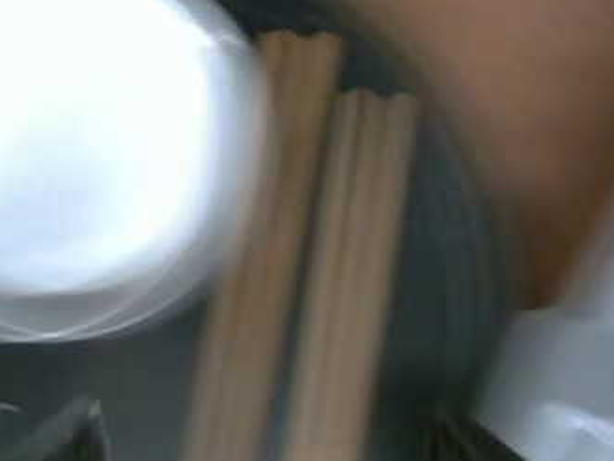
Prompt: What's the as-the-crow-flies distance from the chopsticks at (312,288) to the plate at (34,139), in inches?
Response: roughly 6.3in

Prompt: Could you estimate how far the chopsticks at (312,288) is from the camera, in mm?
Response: Approximately 306mm.

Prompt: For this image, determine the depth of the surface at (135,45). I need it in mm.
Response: 300mm from the camera.

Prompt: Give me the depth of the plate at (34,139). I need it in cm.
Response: It's roughly 29.6cm from the lens.

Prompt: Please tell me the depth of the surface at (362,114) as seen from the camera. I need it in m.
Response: That's 0.314m.

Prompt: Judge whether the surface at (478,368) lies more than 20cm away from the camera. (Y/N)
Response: Y

